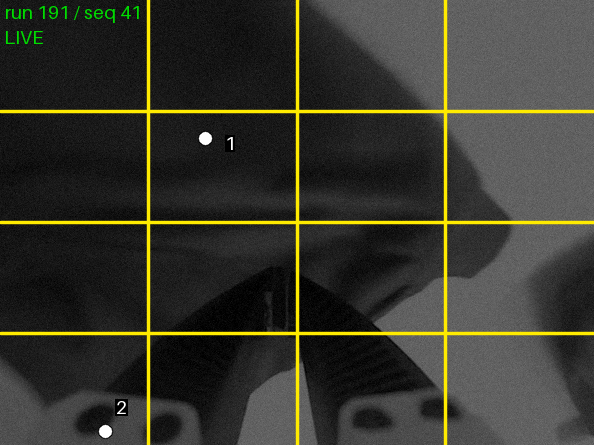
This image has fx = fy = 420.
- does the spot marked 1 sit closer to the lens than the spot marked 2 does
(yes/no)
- no
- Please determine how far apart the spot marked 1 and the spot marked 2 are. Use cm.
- around 10.9 centimetres
